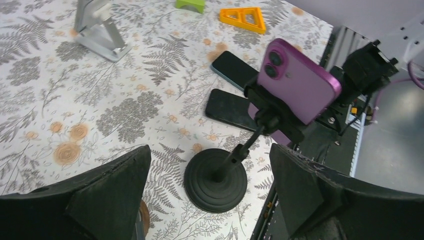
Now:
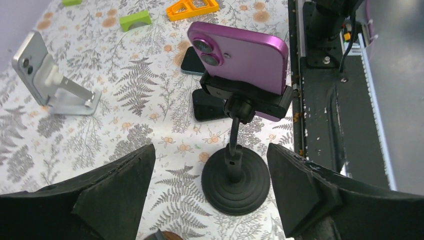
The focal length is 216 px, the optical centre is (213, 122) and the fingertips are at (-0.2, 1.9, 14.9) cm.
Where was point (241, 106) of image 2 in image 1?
[272, 118]
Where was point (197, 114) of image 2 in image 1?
[208, 109]
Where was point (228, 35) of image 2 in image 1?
[302, 61]
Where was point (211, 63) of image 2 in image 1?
[270, 74]
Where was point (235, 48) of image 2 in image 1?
[299, 72]
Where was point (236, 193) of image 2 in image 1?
[212, 191]
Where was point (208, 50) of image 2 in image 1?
[277, 64]
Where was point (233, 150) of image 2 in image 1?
[244, 150]
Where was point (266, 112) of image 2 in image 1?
[285, 133]
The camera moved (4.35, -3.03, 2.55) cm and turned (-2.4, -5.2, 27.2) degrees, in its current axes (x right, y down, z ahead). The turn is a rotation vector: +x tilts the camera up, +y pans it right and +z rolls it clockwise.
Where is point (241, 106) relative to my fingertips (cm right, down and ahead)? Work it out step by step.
In image 1: (272, 118)
Lens distortion: small
Corrected for the turn = (272, 118) rotated by (2.4, 5.2, -27.2) degrees = (282, 77)
Disparity in x = 282 - 241 = 41 px
Pixels from centre = 282 - 213 = 69 px
Depth = (focal length * move right - pixels from centre * move ahead) / disparity = (216 * 4.35 - 69 * 2.55) / 41 = (939.6 - 175.95) / 41 = 763.65 / 41 = 18.6 cm
Right of the camera = (x - centre x) * depth / focal length = (241 - 213) * 18.6 / 216 = 2.4 cm
Down from the camera = (y - centre y) * depth / focal length = (106 - 122) * 18.6 / 216 = -1.4 cm
Offset = (right, down, depth) - fingertips = (2.4, -1.4, 18.6) - (-0.2, 1.9, 14.9) = (2.6, -3.3, 3.7) cm
Between the fingers? no
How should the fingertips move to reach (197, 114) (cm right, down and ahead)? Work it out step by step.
In image 1: (208, 109)
Lens distortion: small
Corrected for the turn = (208, 109) rotated by (2.4, 5.2, -27.2) degrees = (219, 99)
Disparity in x = 219 - 197 = 22 px
Pixels from centre = 219 - 213 = 6 px
Depth = (focal length * move right - pixels from centre * move ahead) / disparity = (216 * 4.35 - 6 * 2.55) / 22 = (939.6 - 15.3) / 22 = 924.3 / 22 = 42.0 cm
Right of the camera = (x - centre x) * depth / focal length = (197 - 213) * 42.0 / 216 = -3.1 cm
Down from the camera = (y - centre y) * depth / focal length = (114 - 122) * 42.0 / 216 = -1.6 cm
Offset = (right, down, depth) - fingertips = (-3.1, -1.6, 42.0) - (-0.2, 1.9, 14.9) = (-2.9, -3.5, 27.1) cm
Between the fingers? no
